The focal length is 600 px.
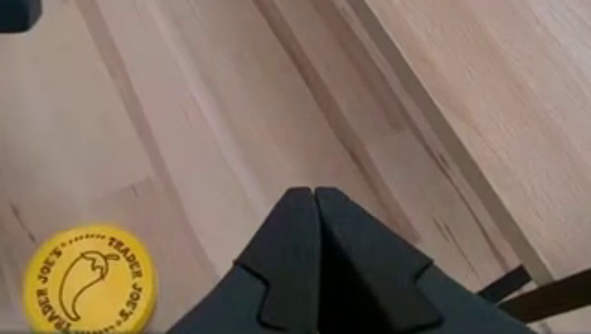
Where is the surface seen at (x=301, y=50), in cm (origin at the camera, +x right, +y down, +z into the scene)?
(0.3, -8.3, 42.3)

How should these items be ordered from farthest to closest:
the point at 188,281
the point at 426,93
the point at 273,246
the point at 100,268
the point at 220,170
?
the point at 220,170
the point at 188,281
the point at 426,93
the point at 100,268
the point at 273,246

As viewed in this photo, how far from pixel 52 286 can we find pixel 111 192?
0.448 feet

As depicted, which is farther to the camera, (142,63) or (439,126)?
(142,63)

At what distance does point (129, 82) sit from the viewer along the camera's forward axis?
0.380 m

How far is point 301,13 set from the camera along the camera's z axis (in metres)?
0.436

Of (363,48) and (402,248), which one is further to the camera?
(363,48)

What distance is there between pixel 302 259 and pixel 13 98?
13.14 inches

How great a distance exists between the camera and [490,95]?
0.251m

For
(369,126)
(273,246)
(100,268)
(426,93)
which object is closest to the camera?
(273,246)

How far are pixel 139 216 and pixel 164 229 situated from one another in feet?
0.055

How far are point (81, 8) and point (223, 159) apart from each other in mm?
145

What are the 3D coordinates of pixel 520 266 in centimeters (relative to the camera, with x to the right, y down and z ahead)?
(14.2, 6.2, 39.5)

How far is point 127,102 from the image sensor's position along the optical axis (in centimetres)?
37.4

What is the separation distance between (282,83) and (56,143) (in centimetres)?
15.2

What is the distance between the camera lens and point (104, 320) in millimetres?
217

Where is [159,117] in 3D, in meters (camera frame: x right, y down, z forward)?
(-0.087, -0.032, 0.376)

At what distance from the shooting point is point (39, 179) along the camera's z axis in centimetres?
34.1

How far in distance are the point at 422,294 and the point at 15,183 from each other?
0.320 meters

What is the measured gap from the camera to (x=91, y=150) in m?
0.356

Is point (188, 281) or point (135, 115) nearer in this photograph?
point (188, 281)

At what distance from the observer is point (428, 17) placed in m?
0.260

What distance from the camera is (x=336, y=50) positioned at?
0.431 metres
